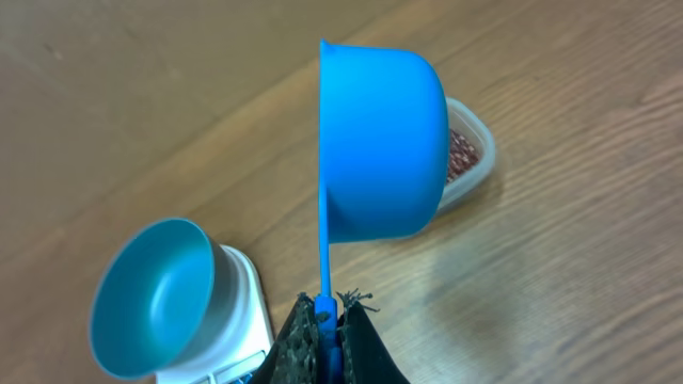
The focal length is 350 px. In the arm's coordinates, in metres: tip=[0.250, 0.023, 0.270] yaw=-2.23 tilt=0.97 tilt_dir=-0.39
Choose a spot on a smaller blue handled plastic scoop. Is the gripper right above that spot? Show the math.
Smaller blue handled plastic scoop: pixel (382, 160)
Spot straight below the gripper: (446, 358)
Gap right in the image ≈ 0.018 m, after correcting for the viewing angle (in raw pixels, the point is left of the landing spot)
Gap up in the image ≈ 0.040 m
Image right, in the arm's axes = (cos(yaw), sin(yaw)) = (cos(-2.23), sin(-2.23)) = (-0.612, -0.790)
Image up, in the arm's axes = (-sin(yaw), cos(yaw)) = (0.790, -0.612)
Move = gap right × image right + gap up × image up = 0.018 × (-0.612, -0.790) + 0.040 × (0.790, -0.612) = (0.021, -0.039) m
Target = tip + move = (0.250, 0.023) + (0.021, -0.039) = (0.271, -0.016) m
Distance to move = √(0.021² + (-0.039)²) = 0.044 m
Lined up (within 0.02 m)? 0.044 ≥ 0.02, so no
